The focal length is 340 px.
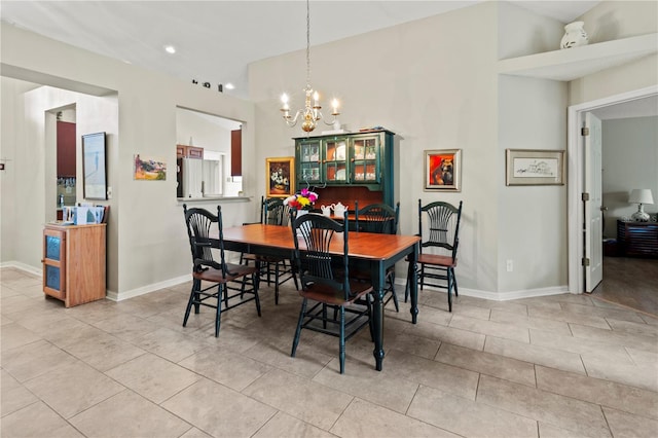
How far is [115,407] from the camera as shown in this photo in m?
1.94

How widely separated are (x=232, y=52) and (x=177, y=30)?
36.1 inches

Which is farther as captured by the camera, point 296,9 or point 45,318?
point 296,9

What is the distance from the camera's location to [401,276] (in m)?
4.46

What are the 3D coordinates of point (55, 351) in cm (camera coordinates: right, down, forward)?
(-211, 102, 261)

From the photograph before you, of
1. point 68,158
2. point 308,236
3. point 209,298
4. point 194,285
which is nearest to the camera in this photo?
point 308,236

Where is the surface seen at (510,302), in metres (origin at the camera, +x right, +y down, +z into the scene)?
(2.01, 0.93, 3.75)

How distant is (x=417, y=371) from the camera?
2307 mm

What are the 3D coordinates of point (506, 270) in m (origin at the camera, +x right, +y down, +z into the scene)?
(2.04, 0.60, 3.90)

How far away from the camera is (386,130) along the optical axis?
4152 millimetres

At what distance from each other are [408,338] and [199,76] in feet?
18.9

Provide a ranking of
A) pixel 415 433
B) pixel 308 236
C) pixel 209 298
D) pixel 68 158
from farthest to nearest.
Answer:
1. pixel 68 158
2. pixel 209 298
3. pixel 308 236
4. pixel 415 433

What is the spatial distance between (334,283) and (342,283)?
0.06 meters

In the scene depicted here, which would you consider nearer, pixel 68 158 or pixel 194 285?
pixel 194 285

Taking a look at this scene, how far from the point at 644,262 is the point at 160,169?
7583 millimetres

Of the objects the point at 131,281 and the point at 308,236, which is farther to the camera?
the point at 131,281

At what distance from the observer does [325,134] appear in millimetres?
4477

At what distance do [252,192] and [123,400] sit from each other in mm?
3868

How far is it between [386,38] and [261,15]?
1.58m

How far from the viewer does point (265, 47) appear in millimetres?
5016

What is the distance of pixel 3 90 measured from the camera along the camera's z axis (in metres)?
5.29

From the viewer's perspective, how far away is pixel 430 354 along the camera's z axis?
8.38 ft

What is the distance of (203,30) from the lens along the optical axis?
4.41m
